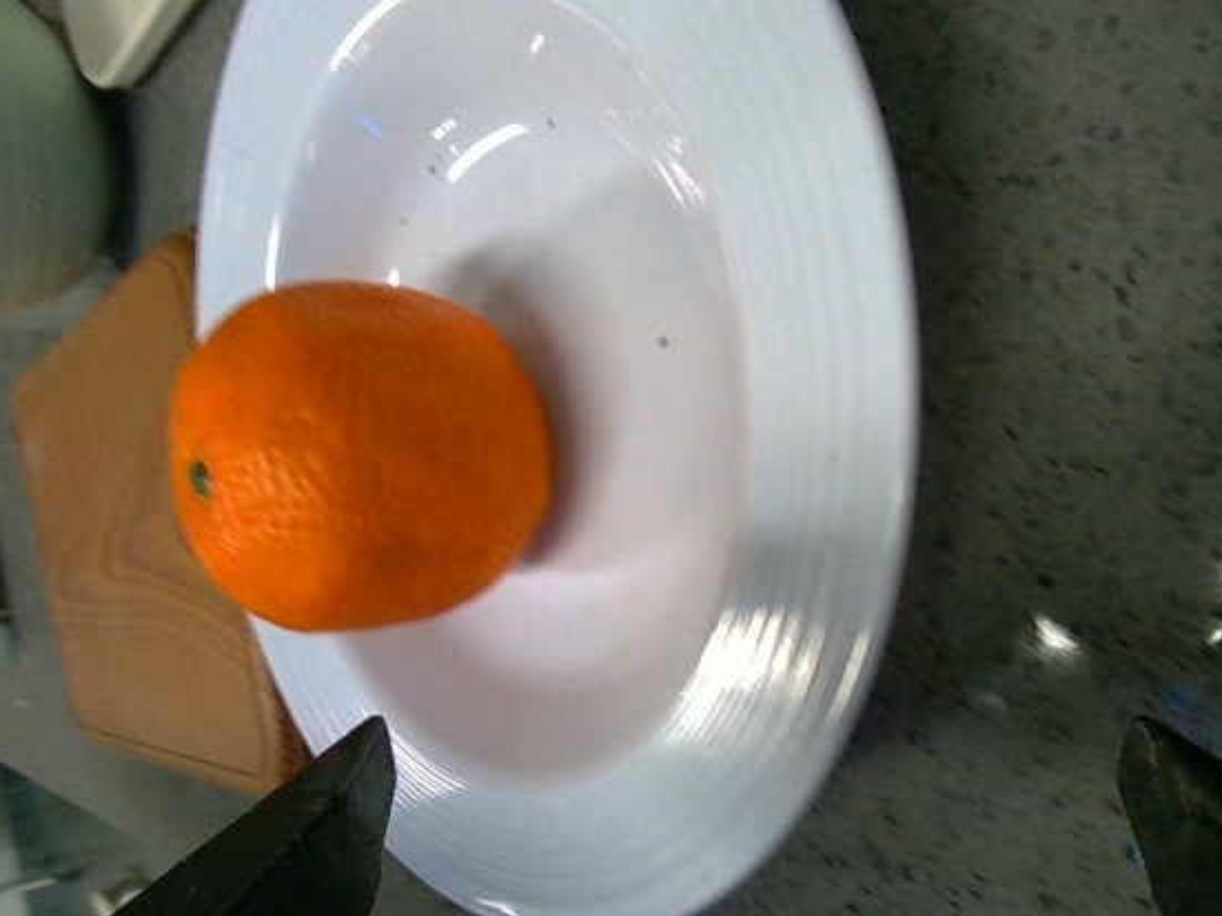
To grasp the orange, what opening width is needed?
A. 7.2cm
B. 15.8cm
A
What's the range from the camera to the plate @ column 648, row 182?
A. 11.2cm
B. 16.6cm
B
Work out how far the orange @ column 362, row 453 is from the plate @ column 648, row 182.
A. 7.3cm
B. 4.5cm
A
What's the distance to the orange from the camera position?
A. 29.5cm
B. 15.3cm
B
